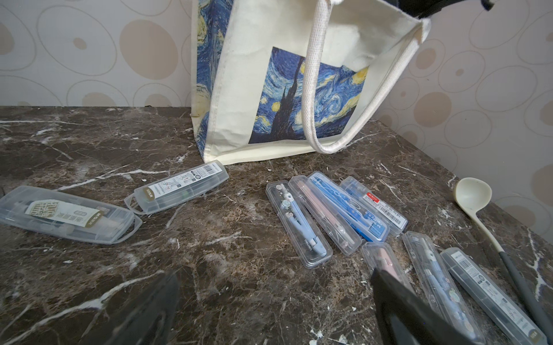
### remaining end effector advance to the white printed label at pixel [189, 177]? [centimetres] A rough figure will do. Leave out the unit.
20

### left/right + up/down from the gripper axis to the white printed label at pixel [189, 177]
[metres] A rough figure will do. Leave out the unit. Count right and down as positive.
[-0.13, 0.05]

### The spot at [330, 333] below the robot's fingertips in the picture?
yes

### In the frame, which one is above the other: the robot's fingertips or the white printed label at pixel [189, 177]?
the white printed label at pixel [189, 177]

